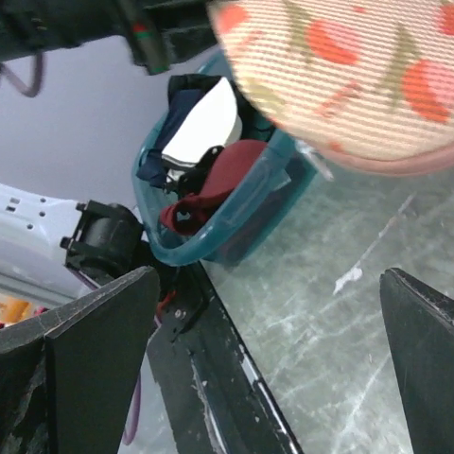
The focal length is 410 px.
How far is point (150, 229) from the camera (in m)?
0.503
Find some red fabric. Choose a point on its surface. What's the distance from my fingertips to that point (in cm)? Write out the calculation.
Where the fingertips would meet: at (268, 277), depth: about 14.9 cm
Red fabric: at (198, 205), depth: about 45.9 cm
Ahead = object depth - fingertip depth = 45.9 - 14.9 = 31.0 cm
Right of the fingertips: about -9.1 cm
Down from the fingertips: about -4.0 cm
Distance = sqrt(ahead^2 + right^2 + down^2) = sqrt(31.0^2 + (-9.1)^2 + (-4.0)^2) = 32.6 cm
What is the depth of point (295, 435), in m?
0.326
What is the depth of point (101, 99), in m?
0.691
